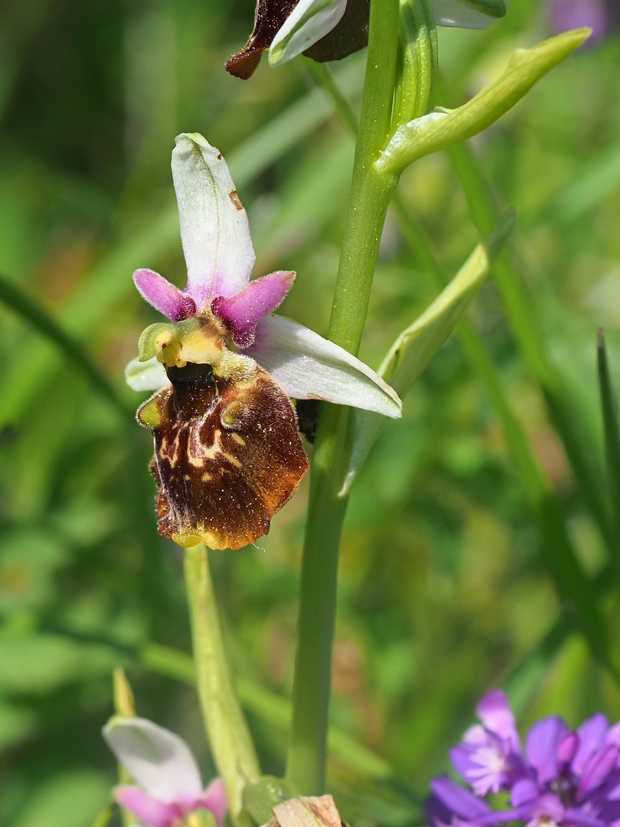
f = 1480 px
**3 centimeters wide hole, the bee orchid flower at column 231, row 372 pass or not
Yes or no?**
yes

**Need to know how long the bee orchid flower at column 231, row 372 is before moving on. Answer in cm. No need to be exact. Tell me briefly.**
3 centimeters or so.

